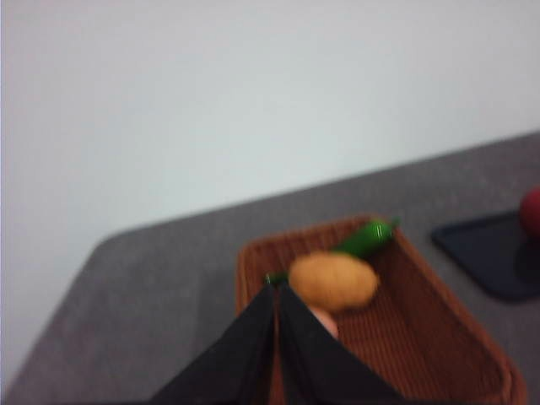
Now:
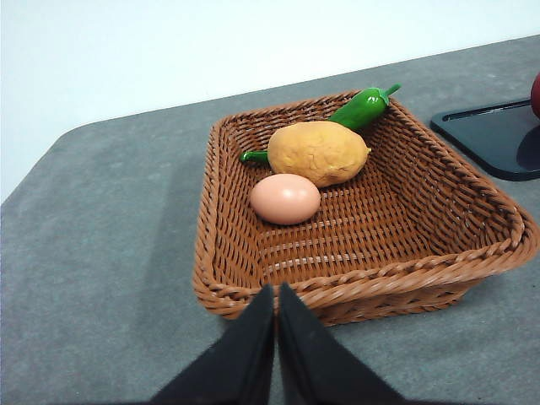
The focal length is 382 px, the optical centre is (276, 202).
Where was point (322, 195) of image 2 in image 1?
[339, 323]
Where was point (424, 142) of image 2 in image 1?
[426, 282]
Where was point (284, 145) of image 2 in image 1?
[304, 279]
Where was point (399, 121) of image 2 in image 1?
[403, 255]
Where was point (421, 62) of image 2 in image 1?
[419, 165]
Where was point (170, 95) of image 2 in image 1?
[195, 203]
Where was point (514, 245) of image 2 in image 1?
[504, 401]
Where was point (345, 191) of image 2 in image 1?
[360, 319]
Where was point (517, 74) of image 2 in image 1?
[508, 182]
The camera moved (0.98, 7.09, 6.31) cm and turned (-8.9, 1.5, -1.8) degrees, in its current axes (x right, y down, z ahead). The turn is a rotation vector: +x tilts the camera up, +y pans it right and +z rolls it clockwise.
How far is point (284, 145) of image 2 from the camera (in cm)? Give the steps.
Same point in image 1: (304, 279)
Lens distortion: small
Corrected for the turn = (304, 279) rotated by (8.9, -1.5, 1.8) degrees = (292, 219)
Parallax in y = 219 − 145 = 74 px
Pixels from centre = 219 − 202 = 17 px
Depth = (focal length × move down − pixels from centre × move ahead) ÷ parallax = (382 × 7.09 − 17 × 6.31) ÷ 74 = (2708.38 − 107.27) ÷ 74 = 2601.11 ÷ 74 = 35.2 cm
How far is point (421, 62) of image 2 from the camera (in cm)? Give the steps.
Same point in image 1: (419, 165)
Lens distortion: small
Corrected for the turn = (419, 165) rotated by (8.9, -1.5, 1.8) degrees = (413, 109)
Parallax in y = 109 − 62 = 47 px
Pixels from centre = 109 − 202 = -93 px
Depth = (focal length × move down − pixels from centre × move ahead) ÷ parallax = (382 × 7.09 − (-93) × 6.31) ÷ 47 = (2708.38 − (-586.83)) ÷ 47 = 3295.21 ÷ 47 = 70.1 cm
